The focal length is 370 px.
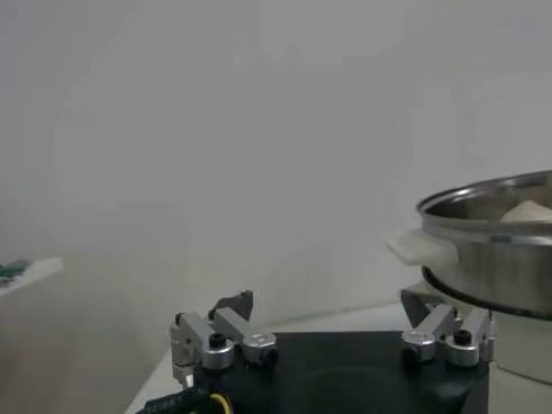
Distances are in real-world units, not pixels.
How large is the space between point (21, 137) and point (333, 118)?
0.565 meters

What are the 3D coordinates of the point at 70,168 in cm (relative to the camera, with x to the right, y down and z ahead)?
(-37.4, -7.1, 70.8)

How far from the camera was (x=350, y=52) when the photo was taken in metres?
0.643

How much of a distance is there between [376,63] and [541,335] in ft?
1.696

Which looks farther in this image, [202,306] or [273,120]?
[202,306]

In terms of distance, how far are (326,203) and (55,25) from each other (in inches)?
22.33

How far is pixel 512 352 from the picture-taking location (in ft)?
0.928

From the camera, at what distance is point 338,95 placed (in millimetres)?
652

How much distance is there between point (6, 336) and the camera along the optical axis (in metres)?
0.763

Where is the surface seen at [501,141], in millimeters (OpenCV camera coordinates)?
(410, -119, 640)

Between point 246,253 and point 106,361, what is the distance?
360mm

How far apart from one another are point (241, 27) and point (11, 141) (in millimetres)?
464

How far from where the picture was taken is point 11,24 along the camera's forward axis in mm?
686

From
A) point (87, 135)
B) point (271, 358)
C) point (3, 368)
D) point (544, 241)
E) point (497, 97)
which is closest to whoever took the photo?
point (271, 358)

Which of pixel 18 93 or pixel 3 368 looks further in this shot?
pixel 3 368

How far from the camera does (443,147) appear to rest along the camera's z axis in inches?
25.59

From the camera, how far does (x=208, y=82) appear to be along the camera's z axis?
667 mm

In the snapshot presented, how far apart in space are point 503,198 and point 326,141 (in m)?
0.307

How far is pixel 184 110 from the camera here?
676 mm

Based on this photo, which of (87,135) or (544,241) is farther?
(87,135)

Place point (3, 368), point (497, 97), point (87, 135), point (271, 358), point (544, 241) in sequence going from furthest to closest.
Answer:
1. point (3, 368)
2. point (87, 135)
3. point (497, 97)
4. point (544, 241)
5. point (271, 358)

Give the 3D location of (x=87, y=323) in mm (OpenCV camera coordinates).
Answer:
(-366, 227, 746)

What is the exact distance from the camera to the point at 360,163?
66.4 cm
